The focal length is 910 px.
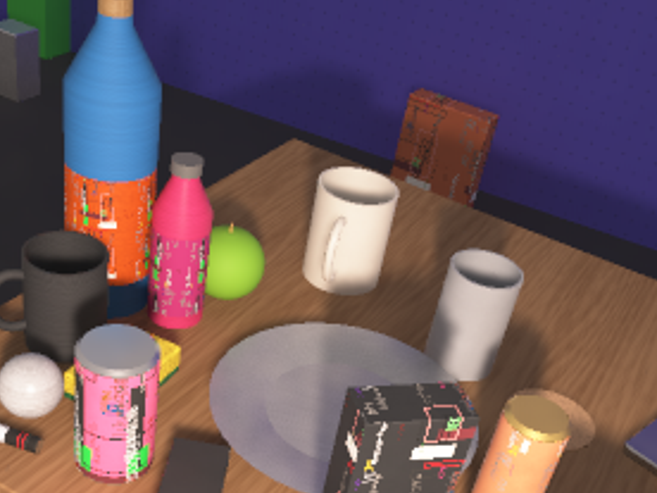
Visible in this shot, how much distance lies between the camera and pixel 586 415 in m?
0.914

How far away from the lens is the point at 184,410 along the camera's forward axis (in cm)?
82.3

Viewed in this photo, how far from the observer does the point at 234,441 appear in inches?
30.68

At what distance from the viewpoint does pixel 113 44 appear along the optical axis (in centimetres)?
80.6

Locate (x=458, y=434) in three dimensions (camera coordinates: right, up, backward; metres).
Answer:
(0.087, -0.127, -0.609)

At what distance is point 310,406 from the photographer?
2.800 feet

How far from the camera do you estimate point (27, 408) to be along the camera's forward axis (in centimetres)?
75.2

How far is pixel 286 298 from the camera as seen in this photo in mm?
1010

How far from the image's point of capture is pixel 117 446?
704mm

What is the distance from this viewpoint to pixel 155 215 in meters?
0.876
